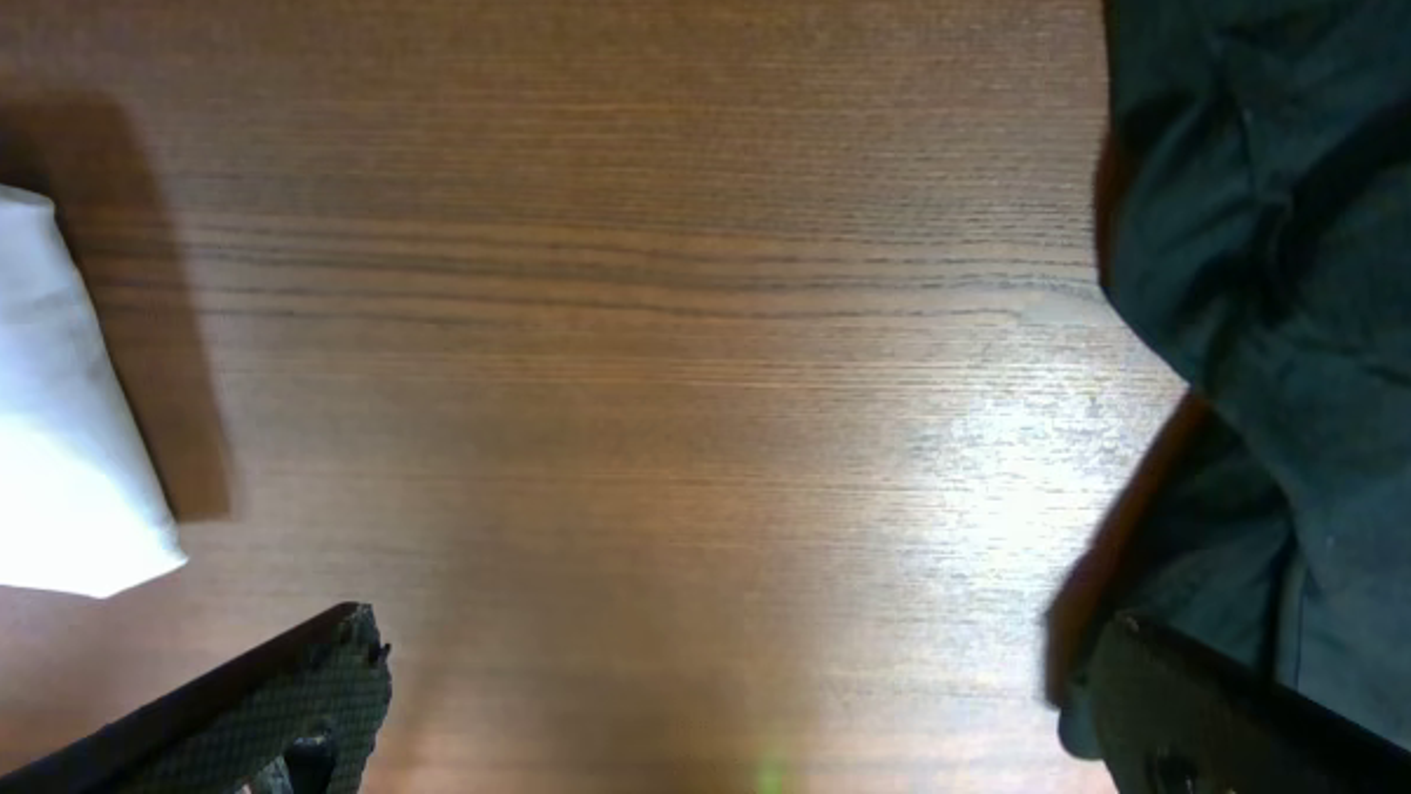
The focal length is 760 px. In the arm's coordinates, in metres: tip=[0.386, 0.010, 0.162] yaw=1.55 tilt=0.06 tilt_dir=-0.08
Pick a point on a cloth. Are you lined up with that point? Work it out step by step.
Cloth: at (83, 532)
Spot straight below the gripper: (742, 226)
Offset right in the image ~ -0.248 m
Offset up in the image ~ -0.113 m
Image right, in the arm's axes = (cos(yaw), sin(yaw)) = (cos(1.55), sin(1.55)) = (0.021, 1.000)
Image up, in the arm's axes = (-sin(yaw), cos(yaw)) = (-1.000, 0.021)
Move = offset right * image right + offset up * image up = -0.248 * (0.021, 1.000) + (-0.113) * (-1.000, 0.021) = (0.108, -0.250) m
Target = tip + move = (0.386, 0.010) + (0.108, -0.250) = (0.494, -0.240) m
Distance to move = sqrt(0.108**2 + (-0.250)**2) = 0.272 m
Lined up (within 0.02 m)? 0.272 >= 0.02, so no
